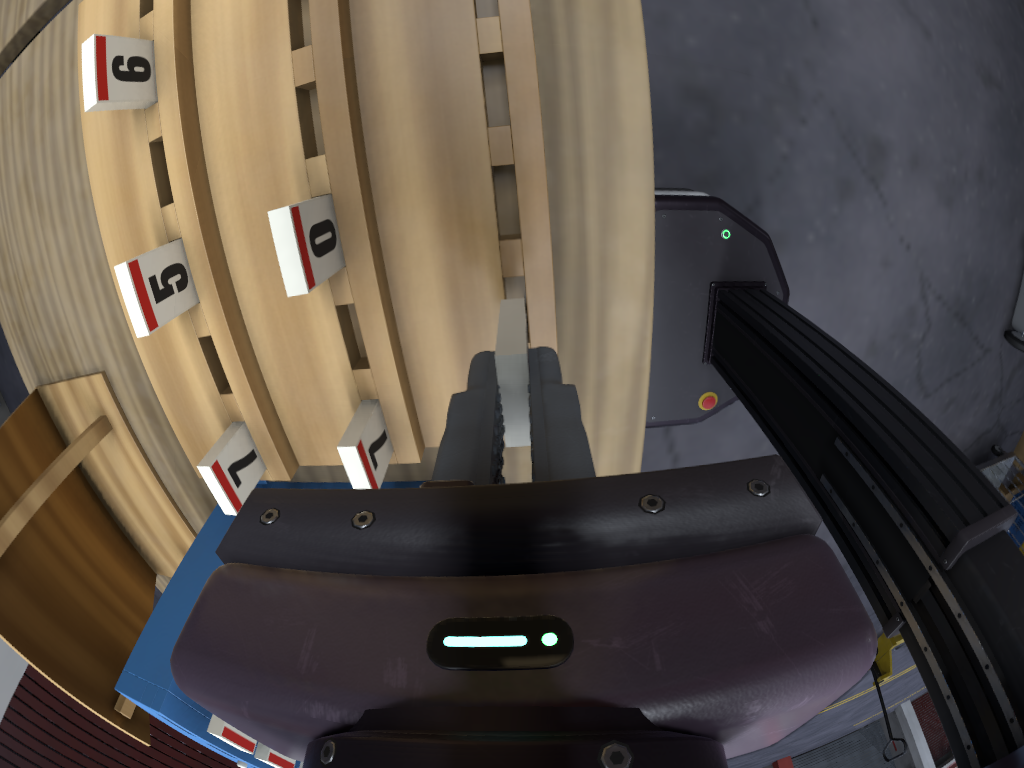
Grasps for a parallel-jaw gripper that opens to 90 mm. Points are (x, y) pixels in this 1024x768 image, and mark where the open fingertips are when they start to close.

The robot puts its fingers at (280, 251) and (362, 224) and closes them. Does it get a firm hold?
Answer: Yes

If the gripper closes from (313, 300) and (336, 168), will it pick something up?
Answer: Yes

